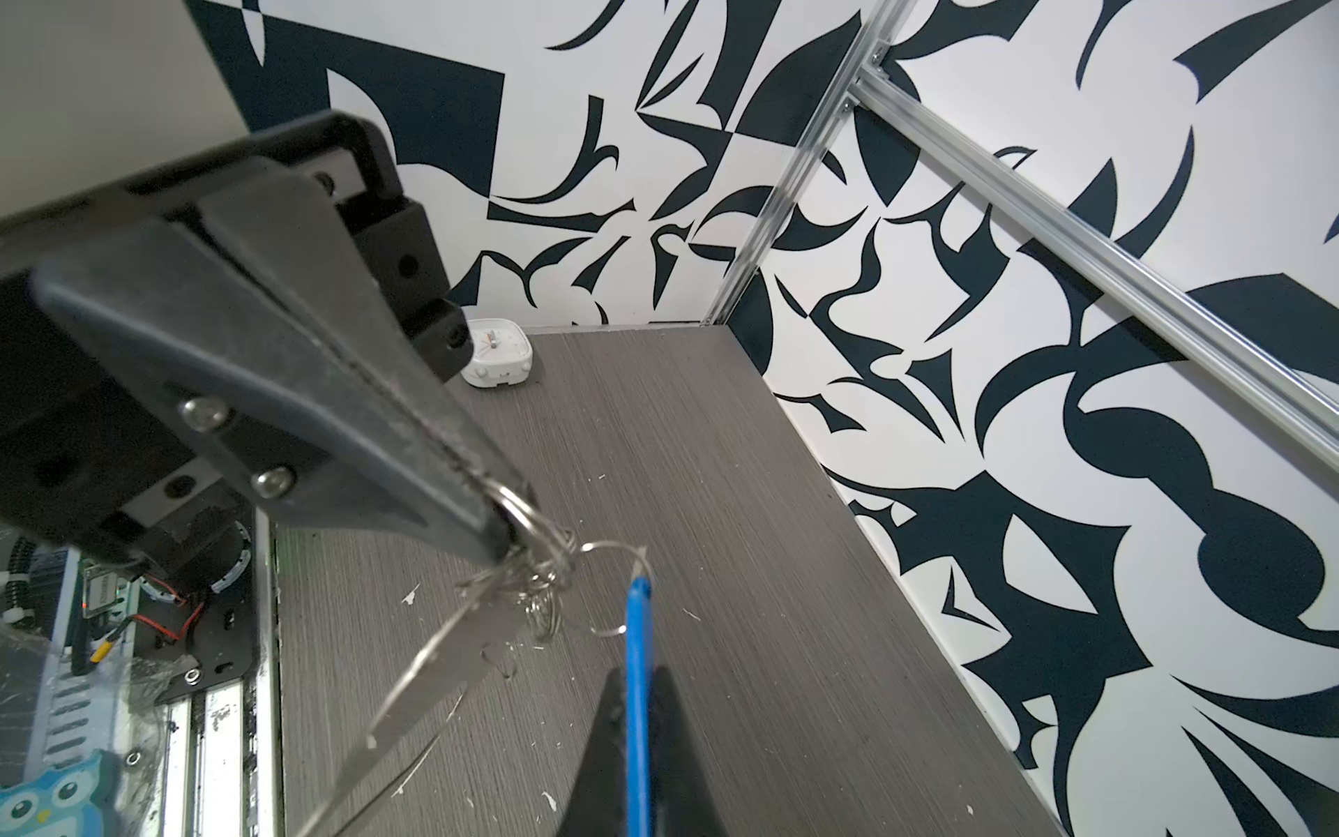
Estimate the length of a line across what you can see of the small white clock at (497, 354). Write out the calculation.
True span: about 9.3 cm
Edges: (497, 318), (497, 385)
Apparent span = 385 - 318 = 67 px
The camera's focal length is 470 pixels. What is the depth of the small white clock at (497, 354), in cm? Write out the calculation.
Distance from the camera = focal length * true span / apparent span = 470 * 9.3 / 67 = 65.2 cm
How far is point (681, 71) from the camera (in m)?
0.58
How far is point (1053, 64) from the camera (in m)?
0.49
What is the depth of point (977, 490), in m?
0.60
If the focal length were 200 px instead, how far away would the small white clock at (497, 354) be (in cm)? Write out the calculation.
Distance from the camera = focal length * true span / apparent span = 200 * 9.3 / 67 = 27.8 cm
